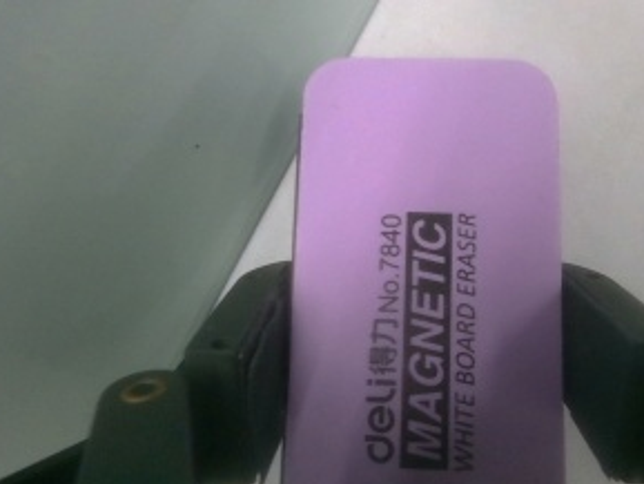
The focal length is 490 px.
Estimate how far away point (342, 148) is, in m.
0.082
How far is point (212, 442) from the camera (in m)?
0.068
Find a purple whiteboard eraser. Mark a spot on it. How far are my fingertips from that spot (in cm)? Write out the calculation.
Where the fingertips would meet: at (413, 300), depth: about 11.4 cm
Purple whiteboard eraser: at (422, 449), depth: about 7.6 cm
Ahead = object depth - fingertip depth = 7.6 - 11.4 = -3.8 cm
Right of the fingertips: about -0.2 cm
Down from the fingertips: about 2.1 cm
Total distance = sqrt(ahead^2 + right^2 + down^2) = sqrt((-3.8)^2 + (-0.2)^2 + 2.1^2) = 4.3 cm
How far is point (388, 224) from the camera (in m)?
0.081
